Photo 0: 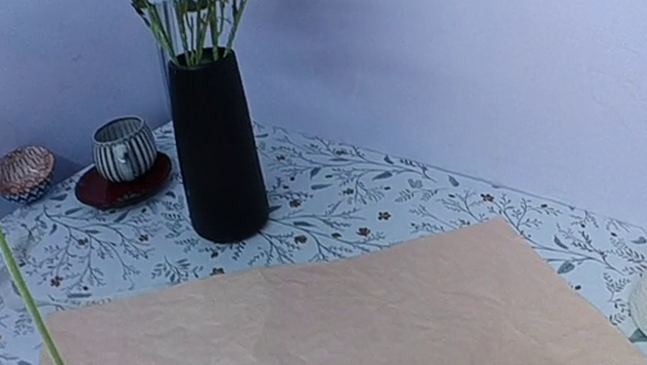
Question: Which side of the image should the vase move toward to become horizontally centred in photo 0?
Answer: Right

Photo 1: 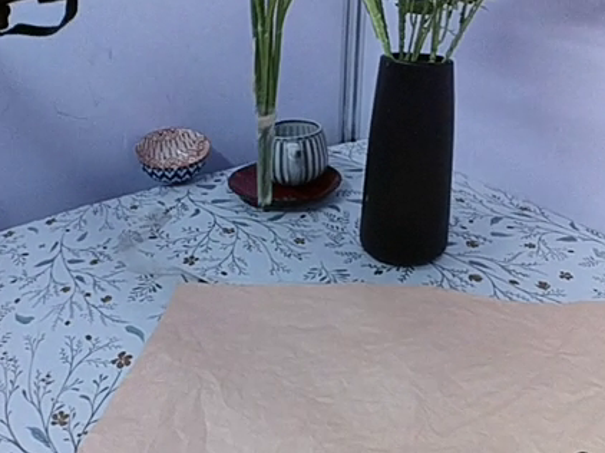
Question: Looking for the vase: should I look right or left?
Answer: Right

